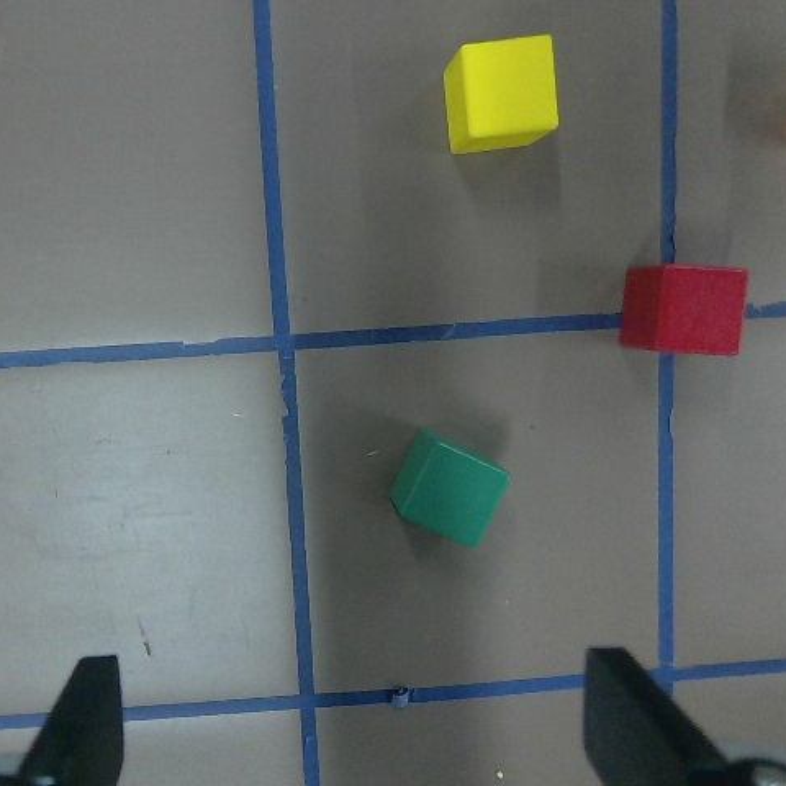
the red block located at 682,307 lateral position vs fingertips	Right 205mm
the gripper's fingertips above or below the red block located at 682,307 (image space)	Below
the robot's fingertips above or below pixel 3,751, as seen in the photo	Above
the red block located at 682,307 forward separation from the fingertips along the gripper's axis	274mm
